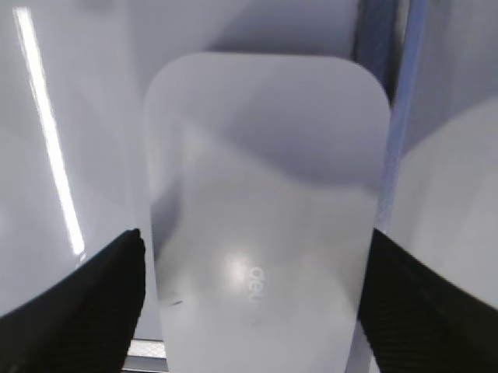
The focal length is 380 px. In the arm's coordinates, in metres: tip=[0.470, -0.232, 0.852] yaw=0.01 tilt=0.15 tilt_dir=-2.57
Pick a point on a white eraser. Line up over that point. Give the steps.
White eraser: pixel (264, 203)
Going straight down, the gripper lands at: (247, 252)
Gap right in the picture ~ 0.005 m
Gap up in the picture ~ 0.024 m
Picture right, in the arm's axes = (cos(yaw), sin(yaw)) = (cos(0.01), sin(0.01)) = (1.000, 0.010)
Picture up, in the arm's axes = (-sin(yaw), cos(yaw)) = (-0.010, 1.000)
Move = gap right * picture right + gap up * picture up = 0.005 * (1.000, 0.010) + 0.024 * (-0.010, 1.000) = (0.005, 0.024) m
New position = tip + move = (0.470, -0.232) + (0.005, 0.024) = (0.475, -0.208) m
Length of the move = sqrt(0.005**2 + 0.024**2) = 0.025 m
Lined up before moving (within 0.02 m)? 0.025 >= 0.02, so no
